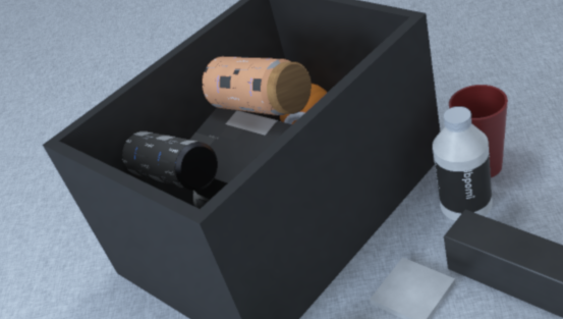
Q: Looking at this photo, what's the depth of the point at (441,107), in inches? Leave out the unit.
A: 41.5
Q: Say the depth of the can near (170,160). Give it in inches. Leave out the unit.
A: 30.7
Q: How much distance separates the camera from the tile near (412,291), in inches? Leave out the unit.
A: 31.6
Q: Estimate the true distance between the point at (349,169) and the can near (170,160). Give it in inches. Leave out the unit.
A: 7.8
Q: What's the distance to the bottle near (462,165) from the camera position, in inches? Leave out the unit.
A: 32.1
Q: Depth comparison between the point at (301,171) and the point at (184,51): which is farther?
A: point at (184,51)
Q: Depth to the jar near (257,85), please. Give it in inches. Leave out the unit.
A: 31.9
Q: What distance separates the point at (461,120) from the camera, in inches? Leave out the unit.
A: 31.5
